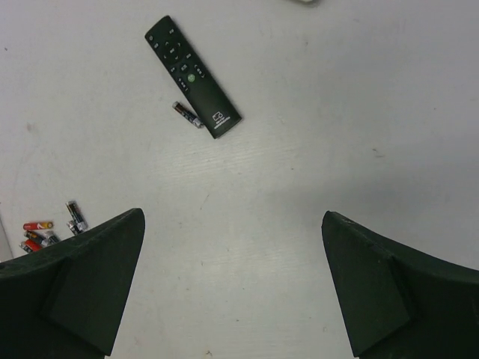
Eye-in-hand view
Measured from the camera, the black remote control is 13.0 in away.
To grasp the black remote control, the gripper must open about 1.5 in.
The actual length of the black remote control is close to 6.0 in.
